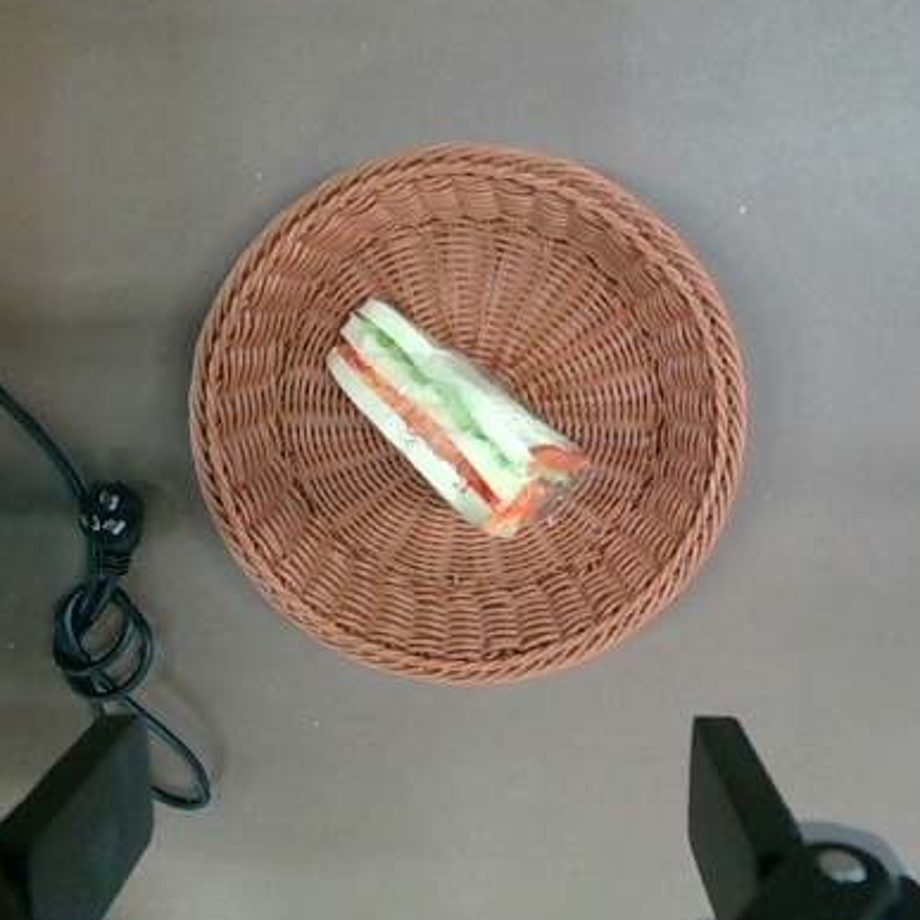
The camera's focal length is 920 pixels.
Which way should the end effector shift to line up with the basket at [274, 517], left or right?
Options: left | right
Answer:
left
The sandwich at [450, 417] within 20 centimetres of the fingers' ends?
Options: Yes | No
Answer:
No
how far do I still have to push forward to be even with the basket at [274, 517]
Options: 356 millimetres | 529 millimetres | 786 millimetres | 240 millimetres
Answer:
356 millimetres
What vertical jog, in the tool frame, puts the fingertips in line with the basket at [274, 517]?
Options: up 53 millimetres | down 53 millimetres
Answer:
down 53 millimetres
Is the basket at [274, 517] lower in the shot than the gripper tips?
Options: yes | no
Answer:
no
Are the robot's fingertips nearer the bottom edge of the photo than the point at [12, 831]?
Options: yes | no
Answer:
no
